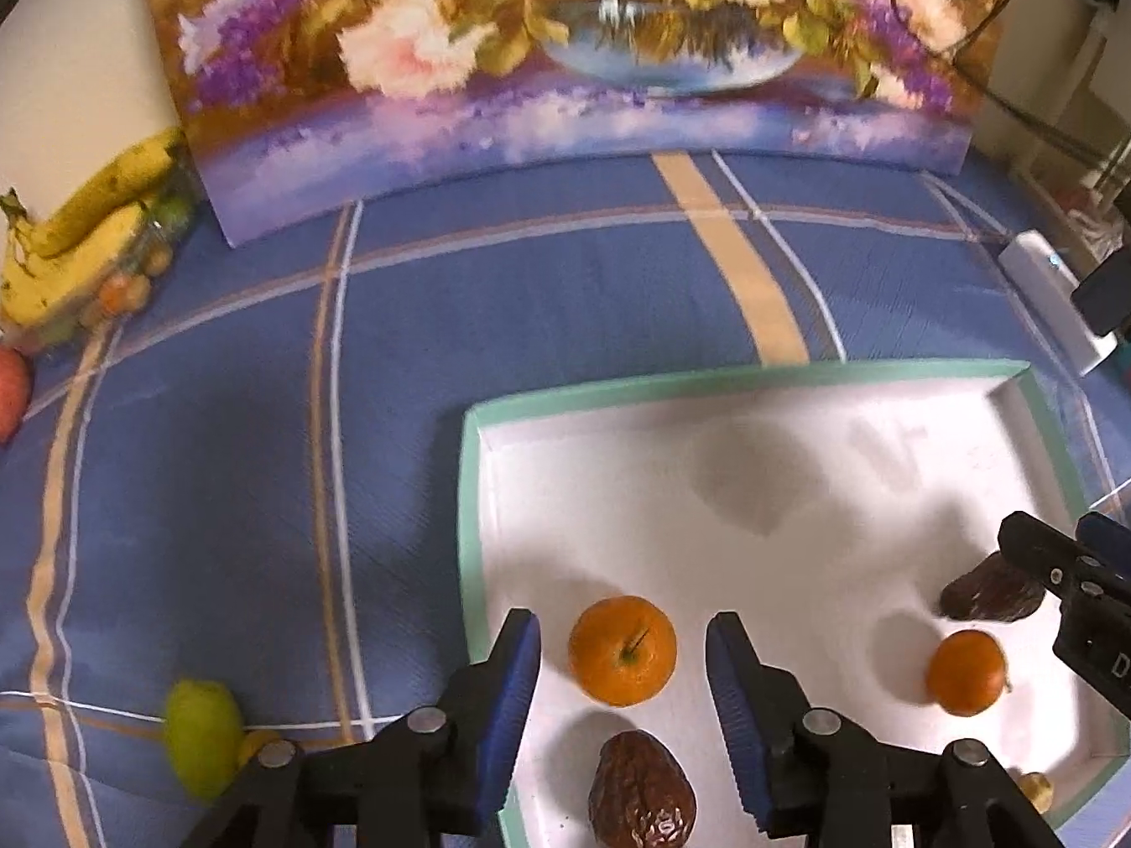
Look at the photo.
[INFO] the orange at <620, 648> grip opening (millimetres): 33
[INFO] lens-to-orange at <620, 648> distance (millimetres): 149
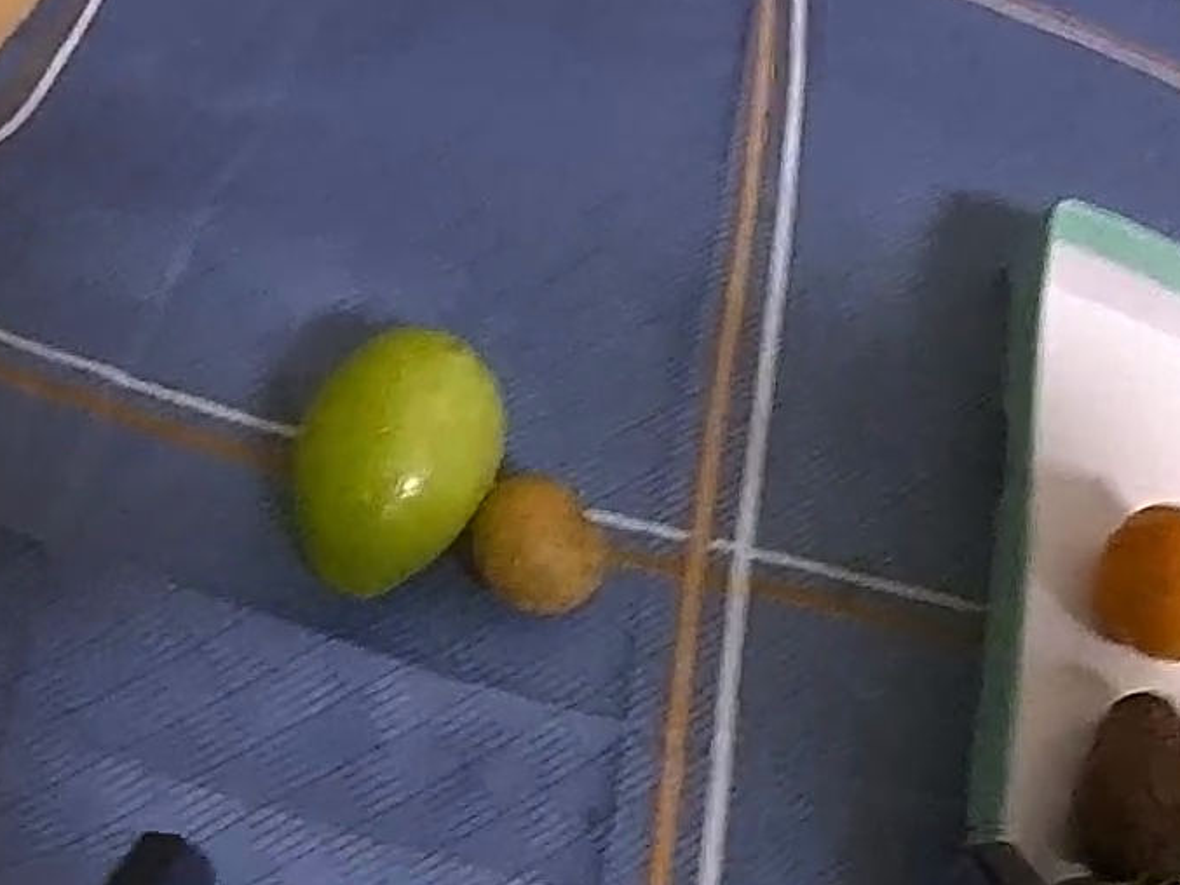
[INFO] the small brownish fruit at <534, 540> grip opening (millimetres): 26
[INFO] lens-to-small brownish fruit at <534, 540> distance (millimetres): 195
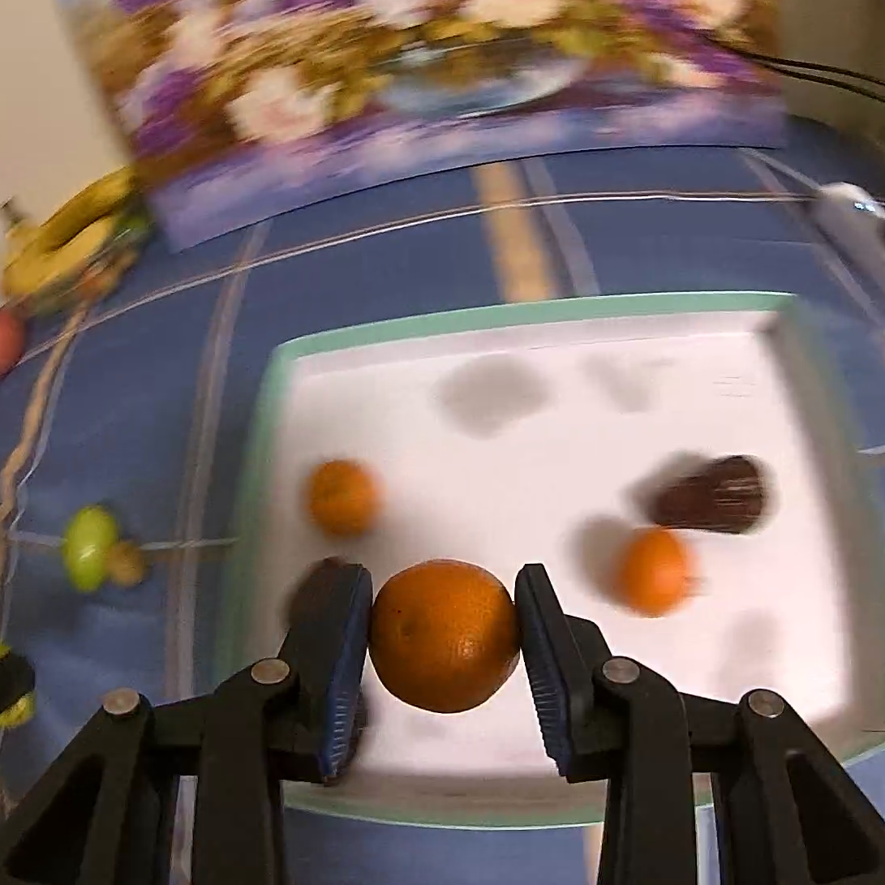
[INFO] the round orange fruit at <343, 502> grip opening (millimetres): 32
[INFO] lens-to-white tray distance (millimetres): 236
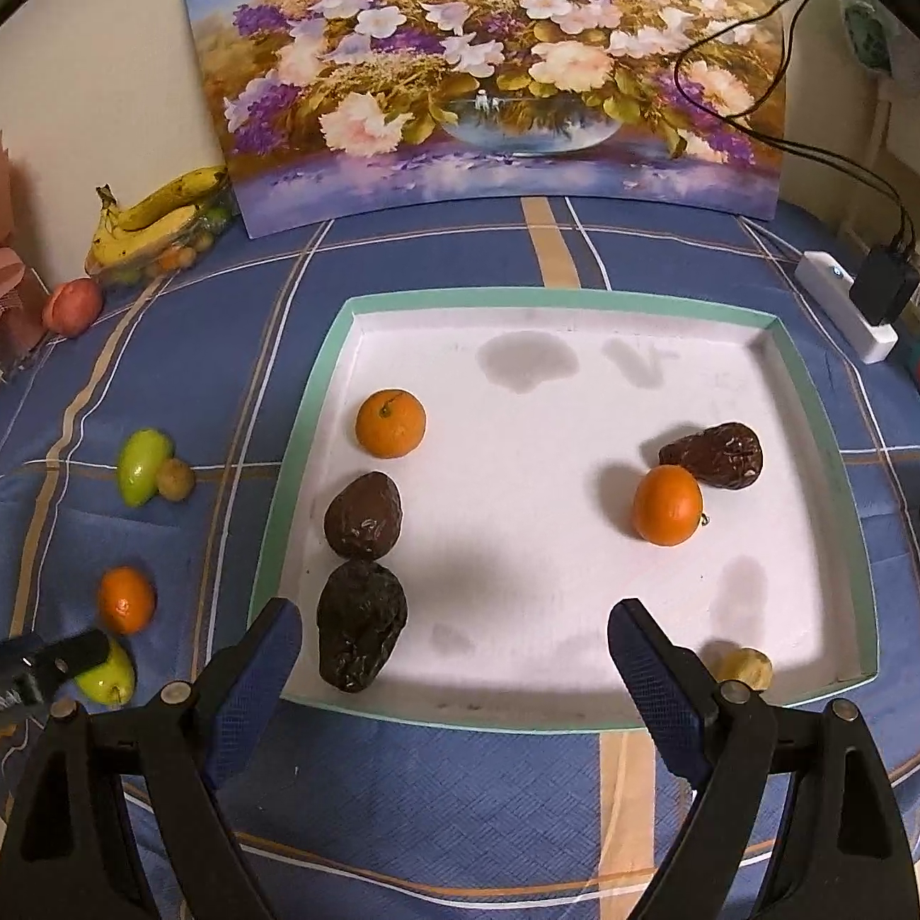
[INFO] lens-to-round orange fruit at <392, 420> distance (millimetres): 202
